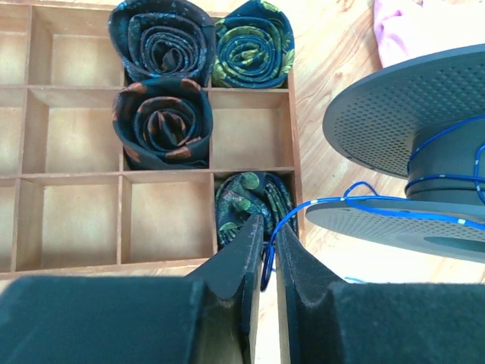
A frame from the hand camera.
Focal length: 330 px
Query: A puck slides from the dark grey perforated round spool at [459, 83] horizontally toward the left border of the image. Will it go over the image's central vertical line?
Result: yes
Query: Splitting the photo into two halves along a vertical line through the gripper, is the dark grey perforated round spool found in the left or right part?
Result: right
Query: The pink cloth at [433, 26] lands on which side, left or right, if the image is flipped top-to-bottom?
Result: right
